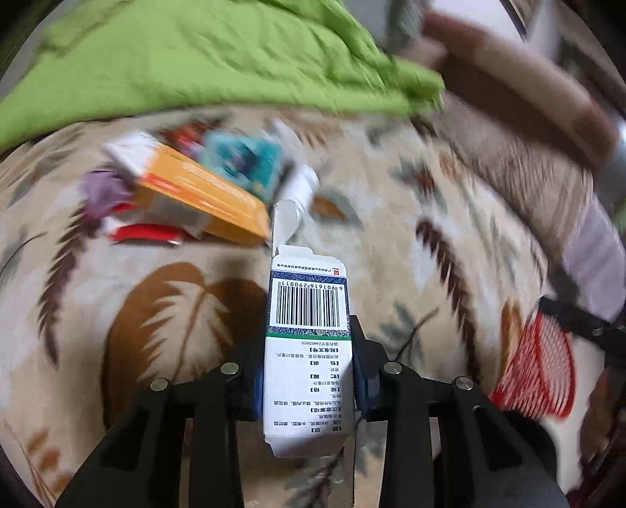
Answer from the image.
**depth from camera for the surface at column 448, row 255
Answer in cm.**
24.8 centimetres.

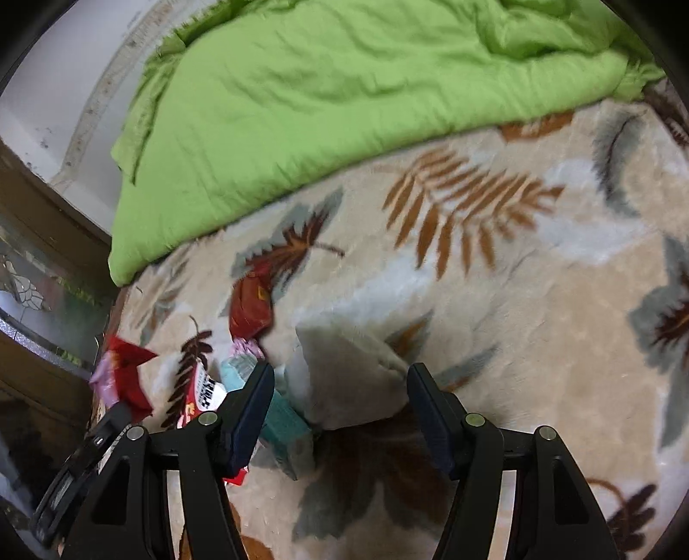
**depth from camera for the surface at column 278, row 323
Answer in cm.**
21.0 centimetres.

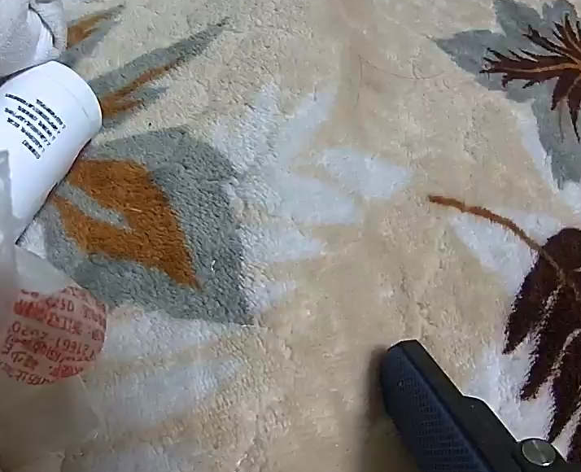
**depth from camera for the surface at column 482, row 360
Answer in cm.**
11.6 centimetres.

